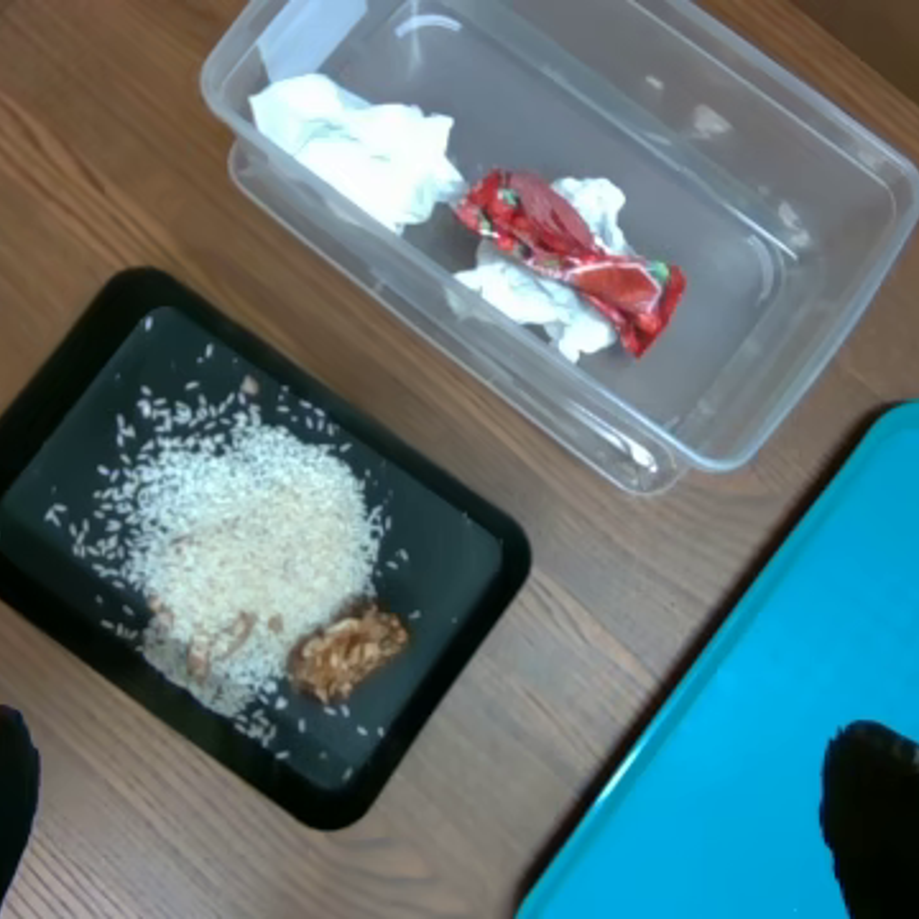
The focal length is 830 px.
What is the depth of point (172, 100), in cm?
48.9
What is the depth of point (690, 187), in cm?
49.1
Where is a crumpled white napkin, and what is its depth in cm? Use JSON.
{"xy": [356, 141], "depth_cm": 45.4}
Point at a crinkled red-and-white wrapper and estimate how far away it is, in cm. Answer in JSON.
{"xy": [573, 248], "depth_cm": 43.7}
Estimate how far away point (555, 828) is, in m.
0.448
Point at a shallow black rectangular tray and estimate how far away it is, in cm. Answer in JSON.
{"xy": [34, 522], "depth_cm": 45.6}
